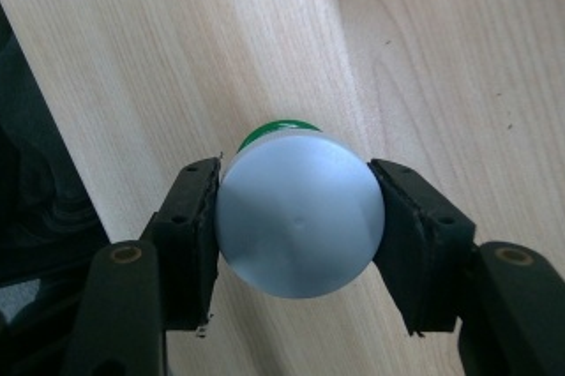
(1) What's the grasp width for the bottle? (Unit: centimeters)
Solution: roughly 3.8 cm
(2) Guess how far the bottle is from the lens. (Unit: centimeters)
Solution: roughly 8.4 cm
